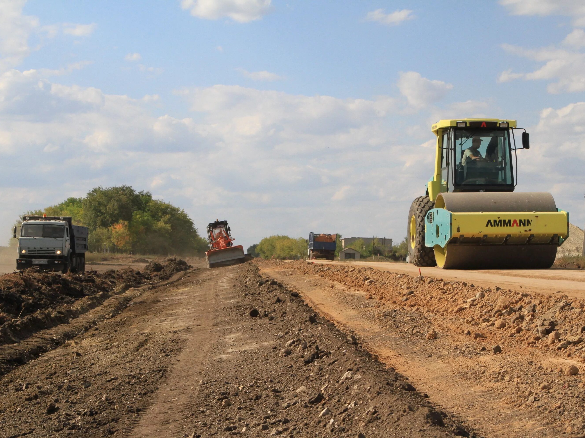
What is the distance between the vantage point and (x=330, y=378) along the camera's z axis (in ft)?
23.2

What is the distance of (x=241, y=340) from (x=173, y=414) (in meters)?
4.28

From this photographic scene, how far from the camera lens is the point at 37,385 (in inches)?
324

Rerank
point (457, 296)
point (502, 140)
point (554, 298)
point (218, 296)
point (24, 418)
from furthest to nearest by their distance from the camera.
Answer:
1. point (218, 296)
2. point (502, 140)
3. point (457, 296)
4. point (554, 298)
5. point (24, 418)

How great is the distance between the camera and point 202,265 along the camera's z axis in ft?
166

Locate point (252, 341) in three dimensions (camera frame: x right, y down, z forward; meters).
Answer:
(-0.71, 2.21, 10.56)

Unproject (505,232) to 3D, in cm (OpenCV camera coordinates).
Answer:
(487, 30, 1344)

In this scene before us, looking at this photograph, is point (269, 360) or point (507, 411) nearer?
point (507, 411)

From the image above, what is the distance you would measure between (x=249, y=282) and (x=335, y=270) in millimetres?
3192

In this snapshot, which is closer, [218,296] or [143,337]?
[143,337]

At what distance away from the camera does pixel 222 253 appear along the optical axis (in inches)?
1552

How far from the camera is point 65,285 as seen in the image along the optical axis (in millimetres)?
22419

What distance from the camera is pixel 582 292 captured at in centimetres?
927

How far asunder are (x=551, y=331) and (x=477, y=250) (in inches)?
277

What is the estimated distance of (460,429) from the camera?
4.83 meters

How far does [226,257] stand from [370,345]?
31.0 metres

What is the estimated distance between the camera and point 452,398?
605 cm

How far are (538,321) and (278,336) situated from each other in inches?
180

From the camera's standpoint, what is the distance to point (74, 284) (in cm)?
2364

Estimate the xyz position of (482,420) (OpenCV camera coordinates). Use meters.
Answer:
(1.72, 1.82, 5.30)

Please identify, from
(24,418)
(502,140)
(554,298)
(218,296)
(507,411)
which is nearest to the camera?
(507,411)

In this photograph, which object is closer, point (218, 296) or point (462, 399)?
point (462, 399)

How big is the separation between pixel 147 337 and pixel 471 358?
6.93m
